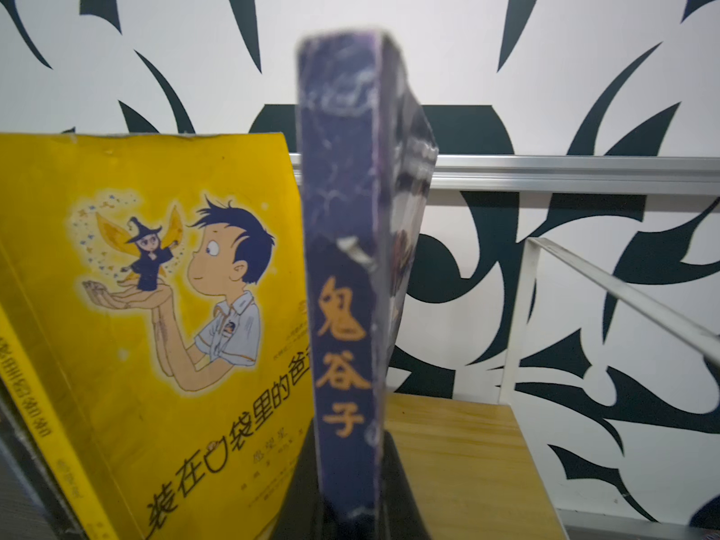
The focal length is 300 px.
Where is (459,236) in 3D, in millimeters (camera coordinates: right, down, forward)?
(111, -35, 340)

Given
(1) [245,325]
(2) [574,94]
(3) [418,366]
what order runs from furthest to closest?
1. (3) [418,366]
2. (2) [574,94]
3. (1) [245,325]

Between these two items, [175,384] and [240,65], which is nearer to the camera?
[175,384]

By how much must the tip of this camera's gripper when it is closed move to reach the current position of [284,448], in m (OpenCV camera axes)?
(-0.048, 0.055, 0.098)

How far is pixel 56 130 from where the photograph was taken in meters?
0.351

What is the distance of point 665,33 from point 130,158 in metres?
0.414

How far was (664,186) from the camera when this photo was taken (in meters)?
0.271

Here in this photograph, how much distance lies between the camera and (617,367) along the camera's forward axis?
364 mm

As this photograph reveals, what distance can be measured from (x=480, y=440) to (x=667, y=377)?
0.965ft

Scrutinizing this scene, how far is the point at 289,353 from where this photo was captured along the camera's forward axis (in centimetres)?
19.6

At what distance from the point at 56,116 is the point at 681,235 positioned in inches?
27.14

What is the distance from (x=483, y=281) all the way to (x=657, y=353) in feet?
0.731

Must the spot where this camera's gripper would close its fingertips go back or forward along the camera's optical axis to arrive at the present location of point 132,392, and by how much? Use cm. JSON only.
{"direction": "forward", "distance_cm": 3.6}

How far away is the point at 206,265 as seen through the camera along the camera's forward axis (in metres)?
0.156

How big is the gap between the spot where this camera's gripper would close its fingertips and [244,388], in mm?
102

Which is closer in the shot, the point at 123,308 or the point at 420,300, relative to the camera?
the point at 123,308

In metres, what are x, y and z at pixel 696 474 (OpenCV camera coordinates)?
(0.435, 0.247, 0.385)

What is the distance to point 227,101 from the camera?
32.1 centimetres

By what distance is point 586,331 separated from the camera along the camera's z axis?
0.356m

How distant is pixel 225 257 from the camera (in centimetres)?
16.3

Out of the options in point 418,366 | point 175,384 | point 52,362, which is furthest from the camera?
point 418,366

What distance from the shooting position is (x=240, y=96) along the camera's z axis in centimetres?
31.8

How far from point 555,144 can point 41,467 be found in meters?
0.409

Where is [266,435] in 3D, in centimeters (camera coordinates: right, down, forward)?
(-5.7, 9.4, 18.2)

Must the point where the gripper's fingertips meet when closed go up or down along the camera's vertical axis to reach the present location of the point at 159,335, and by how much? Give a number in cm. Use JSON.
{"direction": "up", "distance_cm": 2.4}

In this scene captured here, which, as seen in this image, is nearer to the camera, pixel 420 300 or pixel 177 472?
pixel 177 472

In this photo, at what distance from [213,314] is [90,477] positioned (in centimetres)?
7.4
